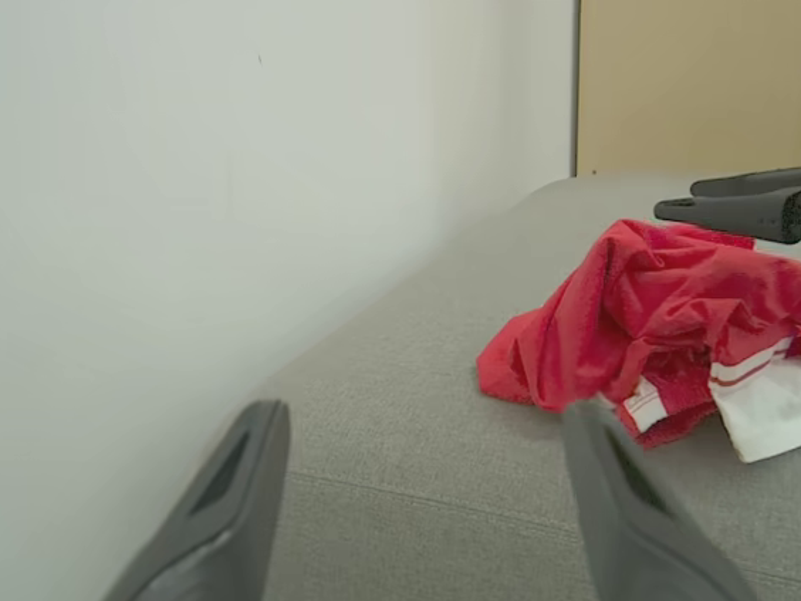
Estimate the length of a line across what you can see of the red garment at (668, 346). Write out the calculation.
Physical span ~ 14.3 cm
Edges: (610, 229), (703, 416)
Apparent span = sqrt((703 - 610)**2 + (416 - 229)**2) = 209 px
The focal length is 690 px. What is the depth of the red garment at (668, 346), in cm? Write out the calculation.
Depth = focal length * physical span / apparent span = 690 * 14.3 / 209 = 47.2 cm
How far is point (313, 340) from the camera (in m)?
1.018
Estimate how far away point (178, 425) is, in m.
0.812
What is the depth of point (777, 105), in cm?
179.5
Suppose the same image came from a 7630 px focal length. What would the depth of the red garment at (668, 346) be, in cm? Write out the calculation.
Depth = focal length * physical span / apparent span = 7630 * 14.3 / 209 = 522.1 cm
